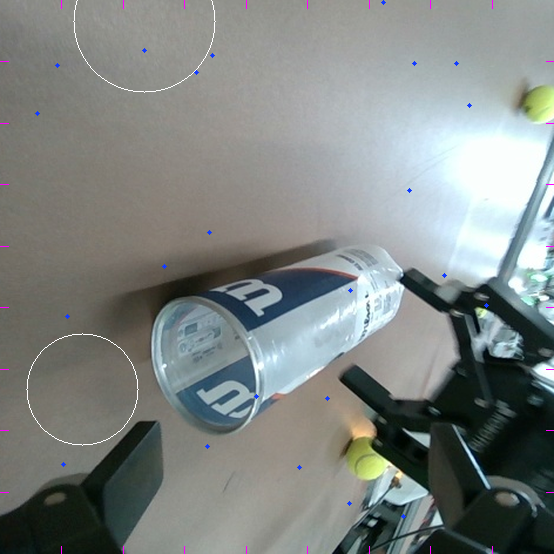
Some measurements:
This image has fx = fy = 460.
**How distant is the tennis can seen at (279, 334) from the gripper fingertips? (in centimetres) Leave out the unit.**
8.0

